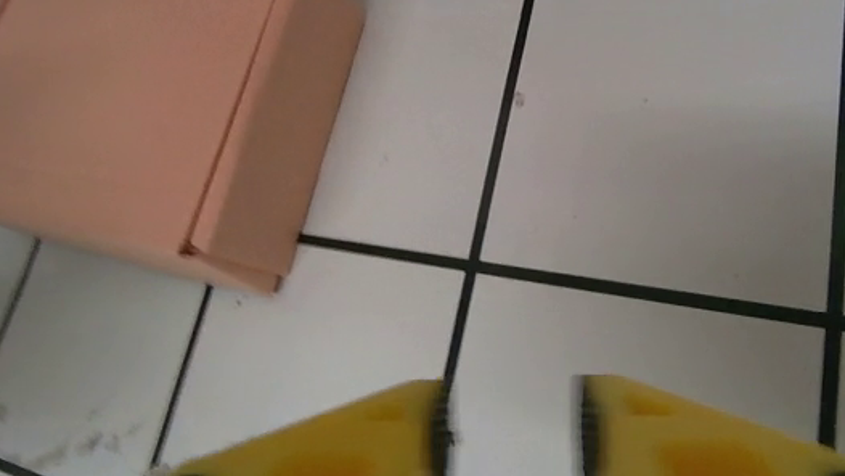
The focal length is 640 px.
**how far in front of the tool tip is the orange box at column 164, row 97, along the approach
Answer in inches.**
5.0in

**Could you tell me how far to the left or right the orange box is from the fingers? Answer in inches.**
Left: 4.4in

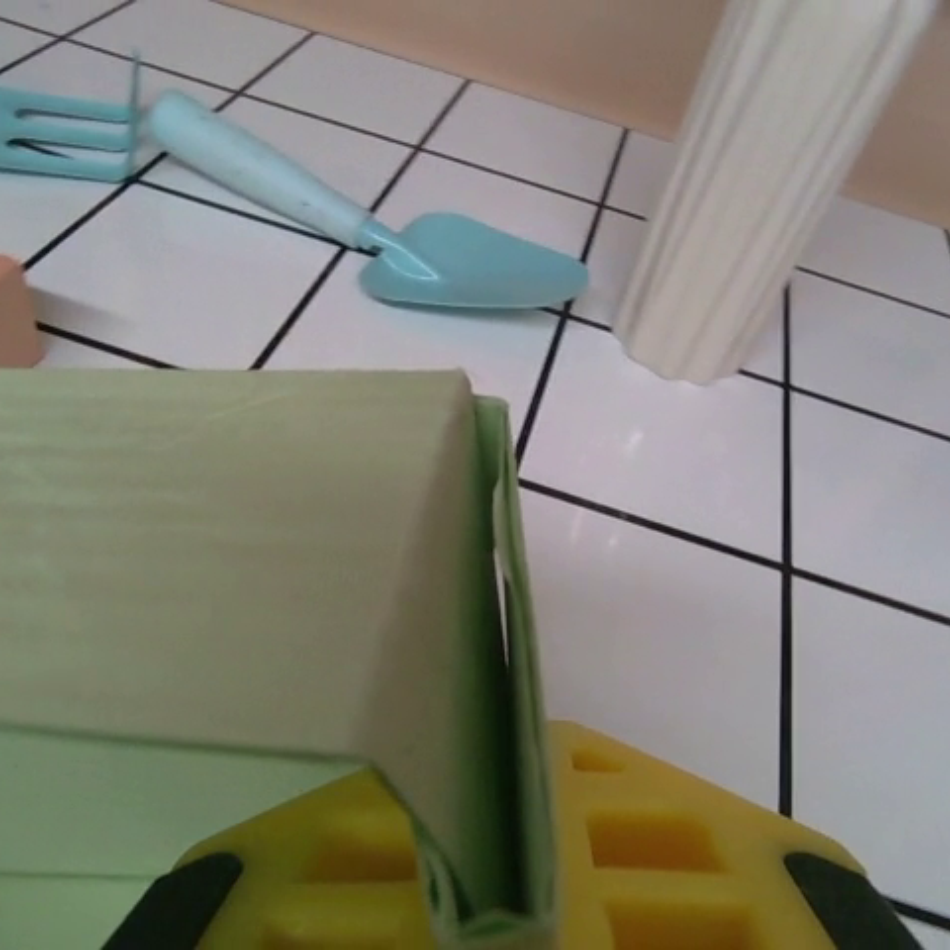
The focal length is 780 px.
**how far in front of the tool tip is the teal trowel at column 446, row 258, along the approach
Answer in inches.**
10.8in

**Could you tell me how far to the left or right the teal trowel is from the fingers? Answer in inches.**
Left: 0.9in

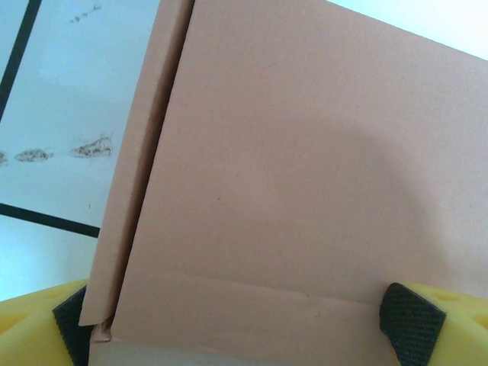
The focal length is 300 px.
**how far in front of the tool tip is the box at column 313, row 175, along the approach
Answer in inches.**
0.5in

**Could you tell me how far to the left or right the box is from the fingers? Answer in inches.**
Right: 0.8in

